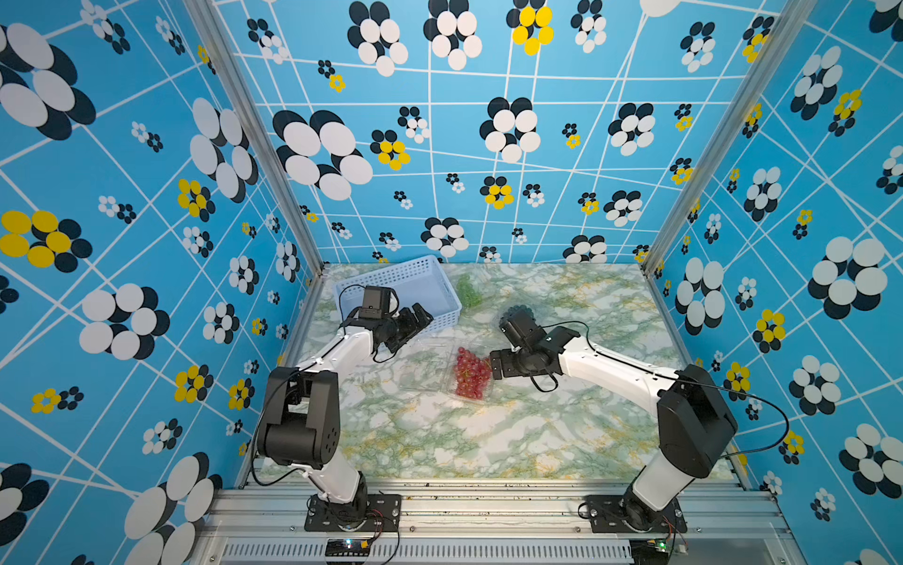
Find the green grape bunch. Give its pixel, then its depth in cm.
(467, 294), 112.6 cm
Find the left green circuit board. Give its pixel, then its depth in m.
(335, 547), 0.731 m
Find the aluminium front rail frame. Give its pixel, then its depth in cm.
(442, 524), 74.2 cm
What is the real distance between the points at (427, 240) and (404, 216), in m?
0.135
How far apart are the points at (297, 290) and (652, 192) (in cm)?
116.5
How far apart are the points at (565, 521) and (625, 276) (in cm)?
79.6
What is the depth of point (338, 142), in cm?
92.5
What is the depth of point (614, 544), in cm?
71.8
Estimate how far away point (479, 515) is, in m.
0.762
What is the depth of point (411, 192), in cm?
105.3
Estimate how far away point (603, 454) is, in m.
0.834
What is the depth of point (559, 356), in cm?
60.7
